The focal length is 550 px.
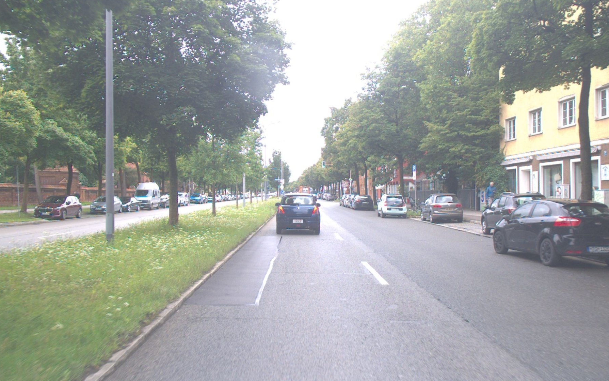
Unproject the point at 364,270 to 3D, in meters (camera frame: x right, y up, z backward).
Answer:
(1.19, -1.51, -10.88)

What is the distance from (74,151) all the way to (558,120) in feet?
97.8

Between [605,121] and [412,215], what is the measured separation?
1472 cm

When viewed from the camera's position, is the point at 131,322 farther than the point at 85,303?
No

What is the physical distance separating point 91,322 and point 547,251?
33.5ft

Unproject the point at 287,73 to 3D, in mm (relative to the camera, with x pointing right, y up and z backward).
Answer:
(-515, 3376, -16600)

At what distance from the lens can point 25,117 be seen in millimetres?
30830

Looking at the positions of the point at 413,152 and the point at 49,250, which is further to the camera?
the point at 413,152

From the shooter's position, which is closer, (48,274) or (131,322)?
(131,322)

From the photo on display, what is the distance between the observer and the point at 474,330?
6.19 m

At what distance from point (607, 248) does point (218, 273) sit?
8.22 m

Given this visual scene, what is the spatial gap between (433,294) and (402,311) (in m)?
1.43

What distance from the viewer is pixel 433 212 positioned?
3045cm

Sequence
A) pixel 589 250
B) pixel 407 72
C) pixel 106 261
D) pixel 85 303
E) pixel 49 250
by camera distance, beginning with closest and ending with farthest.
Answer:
pixel 85 303 → pixel 106 261 → pixel 49 250 → pixel 589 250 → pixel 407 72

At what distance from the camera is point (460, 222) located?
29.1m

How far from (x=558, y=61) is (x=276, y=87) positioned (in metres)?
9.13

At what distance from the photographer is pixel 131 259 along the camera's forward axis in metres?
8.97

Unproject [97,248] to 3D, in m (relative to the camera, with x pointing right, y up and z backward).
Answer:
(-4.22, -1.14, -11.25)

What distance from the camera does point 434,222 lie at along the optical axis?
98.9 ft

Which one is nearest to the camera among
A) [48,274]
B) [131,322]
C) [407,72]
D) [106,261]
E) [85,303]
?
[131,322]

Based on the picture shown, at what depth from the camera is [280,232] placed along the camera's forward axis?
20046mm

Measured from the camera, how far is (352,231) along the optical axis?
22069 mm

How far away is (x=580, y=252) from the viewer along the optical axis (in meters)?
11.6
